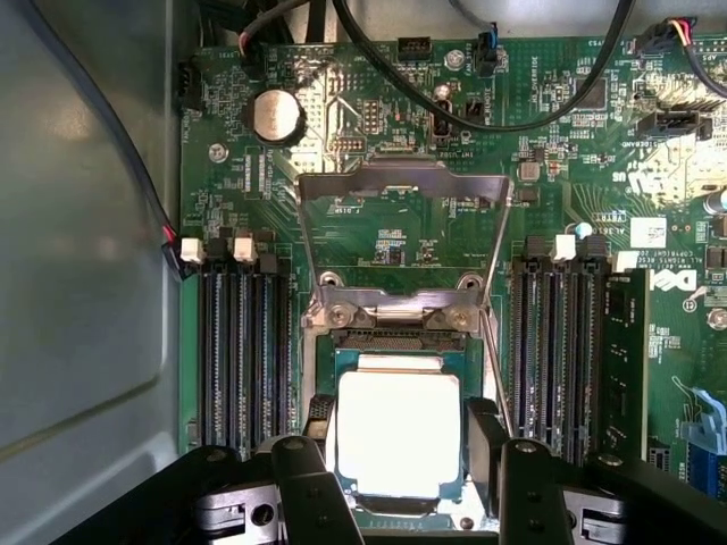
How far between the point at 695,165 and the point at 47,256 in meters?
0.22

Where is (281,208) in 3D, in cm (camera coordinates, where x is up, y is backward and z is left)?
(2.8, -18.0, 3.3)

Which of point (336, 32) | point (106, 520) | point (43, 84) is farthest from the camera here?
point (336, 32)

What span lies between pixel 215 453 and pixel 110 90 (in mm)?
117

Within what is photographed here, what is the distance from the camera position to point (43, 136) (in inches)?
4.51

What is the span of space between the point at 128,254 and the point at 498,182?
0.12 meters

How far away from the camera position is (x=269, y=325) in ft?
0.58

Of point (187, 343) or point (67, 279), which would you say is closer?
point (67, 279)

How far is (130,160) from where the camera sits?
15.1 centimetres

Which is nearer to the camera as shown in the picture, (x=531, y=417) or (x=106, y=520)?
(x=106, y=520)

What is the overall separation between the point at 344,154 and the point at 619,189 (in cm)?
10.7

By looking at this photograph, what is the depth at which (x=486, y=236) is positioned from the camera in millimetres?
174

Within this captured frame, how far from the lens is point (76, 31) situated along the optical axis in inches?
4.89

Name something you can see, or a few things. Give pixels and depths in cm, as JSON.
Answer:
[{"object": "coin battery", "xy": [276, 116], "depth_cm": 17.5}, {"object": "socket", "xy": [392, 309], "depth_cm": 17.1}, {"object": "cpu", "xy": [399, 430], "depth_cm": 14.2}]

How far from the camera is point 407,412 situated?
143 millimetres

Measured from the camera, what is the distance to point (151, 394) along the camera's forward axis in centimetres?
16.9

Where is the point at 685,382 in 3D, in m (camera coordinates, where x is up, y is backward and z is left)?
(-0.040, -0.169, -0.123)

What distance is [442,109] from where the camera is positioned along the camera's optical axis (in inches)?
5.90
